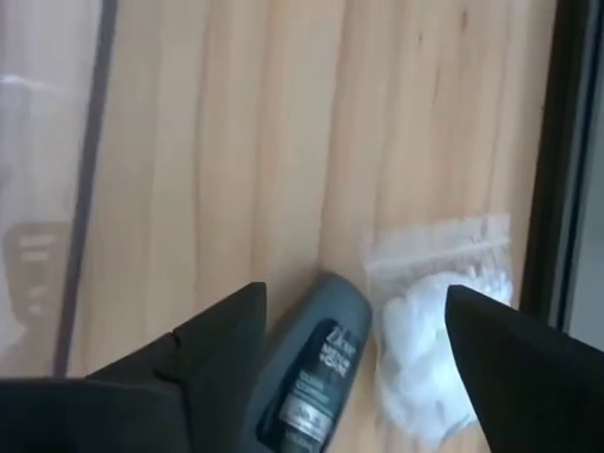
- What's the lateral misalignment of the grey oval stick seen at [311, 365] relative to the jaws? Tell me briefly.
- 1.6 centimeters to the left, roughly.
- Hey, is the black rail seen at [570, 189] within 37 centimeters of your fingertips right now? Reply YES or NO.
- YES
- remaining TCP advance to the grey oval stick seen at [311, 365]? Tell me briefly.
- Something like 3.1 centimeters.
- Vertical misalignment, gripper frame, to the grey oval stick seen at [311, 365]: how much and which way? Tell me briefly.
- Estimate: 4.7 centimeters down.
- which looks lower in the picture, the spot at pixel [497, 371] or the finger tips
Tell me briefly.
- In the picture, the spot at pixel [497, 371] appears lower than the finger tips.
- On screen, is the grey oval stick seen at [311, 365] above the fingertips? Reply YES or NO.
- NO.
